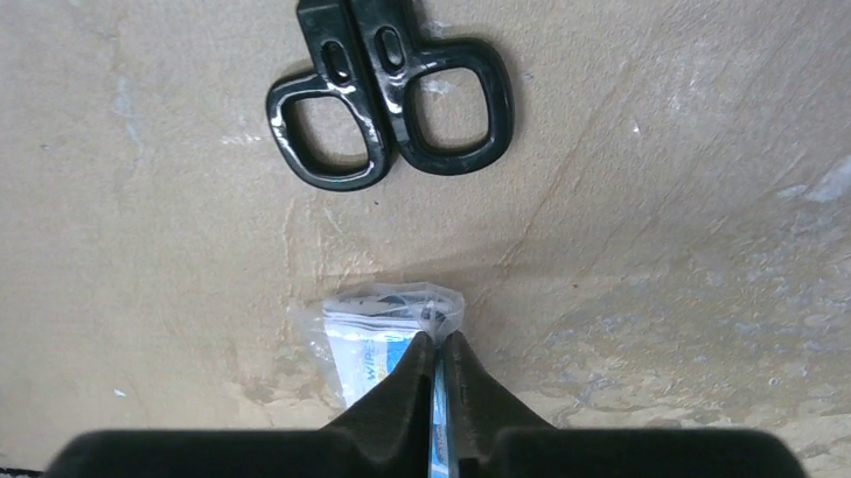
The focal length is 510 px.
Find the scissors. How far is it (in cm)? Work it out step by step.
Position in the image: (371, 53)
Edge pixels: (267, 95), (511, 95)
Size in the image = 511 − 267 = 244 px
Real size ≈ 6.0 cm
Distance = focal length × real size / size in the image = 510 × 6.0 / 244 = 12.5 cm
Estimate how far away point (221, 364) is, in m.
0.216
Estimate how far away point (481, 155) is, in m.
0.127
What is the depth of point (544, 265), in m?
0.153
